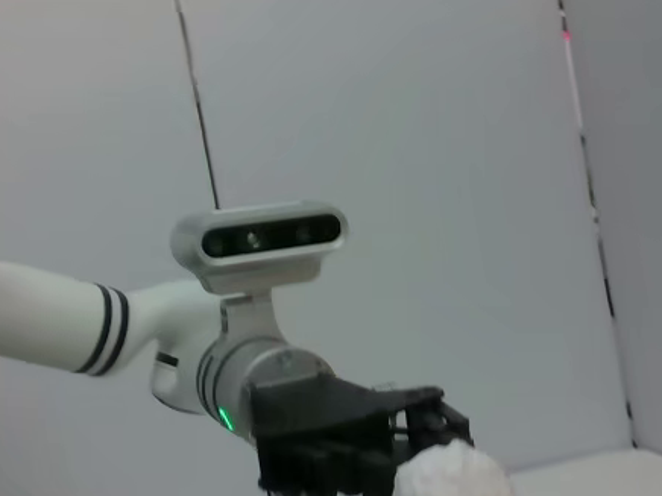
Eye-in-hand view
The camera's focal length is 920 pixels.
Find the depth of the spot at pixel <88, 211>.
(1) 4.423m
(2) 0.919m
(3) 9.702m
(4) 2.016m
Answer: 2
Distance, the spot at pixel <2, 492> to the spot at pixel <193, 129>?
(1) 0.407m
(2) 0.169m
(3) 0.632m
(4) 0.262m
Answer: 1
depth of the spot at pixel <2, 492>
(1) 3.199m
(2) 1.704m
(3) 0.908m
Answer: 3
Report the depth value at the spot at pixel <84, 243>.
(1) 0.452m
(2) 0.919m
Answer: 2
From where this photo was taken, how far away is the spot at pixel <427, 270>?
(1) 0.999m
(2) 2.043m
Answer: 1
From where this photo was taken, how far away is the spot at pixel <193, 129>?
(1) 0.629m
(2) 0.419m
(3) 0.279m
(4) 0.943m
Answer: 4
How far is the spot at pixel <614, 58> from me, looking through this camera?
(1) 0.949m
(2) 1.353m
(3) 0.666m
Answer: 1
